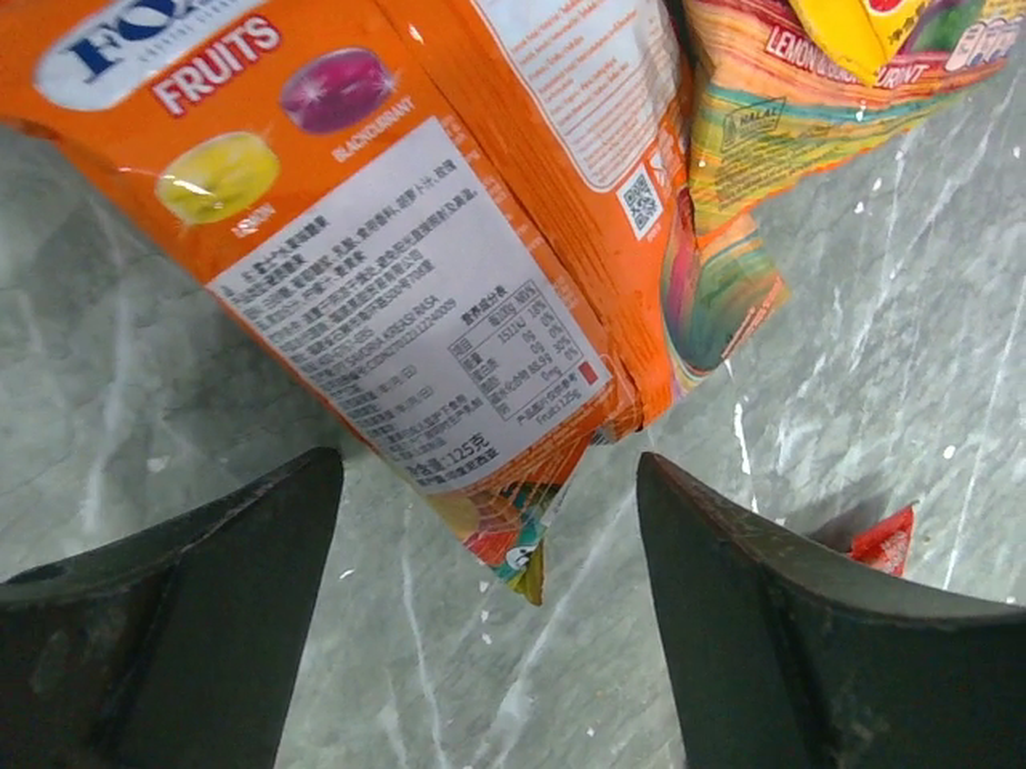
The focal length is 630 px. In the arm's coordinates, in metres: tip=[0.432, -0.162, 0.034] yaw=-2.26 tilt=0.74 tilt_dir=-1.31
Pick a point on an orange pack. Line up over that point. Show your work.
Orange pack: at (422, 191)
Where the gripper would land: (516, 467)
Offset right in the image ~ -0.027 m
Offset up in the image ~ 0.062 m
Image right, in the arm's axes = (cos(yaw), sin(yaw)) = (cos(-2.26), sin(-2.26)) = (-0.636, -0.772)
Image up, in the arm's axes = (-sin(yaw), cos(yaw)) = (0.772, -0.636)
Move = offset right * image right + offset up * image up = -0.027 * (-0.636, -0.772) + 0.062 * (0.772, -0.636) = (0.065, -0.019) m
Goal = tip + move = (0.432, -0.162) + (0.065, -0.019) = (0.497, -0.181) m
Length of the move = sqrt(0.065**2 + (-0.019)**2) = 0.068 m
Already lined up (within 0.02 m)? 0.068 >= 0.02, so no
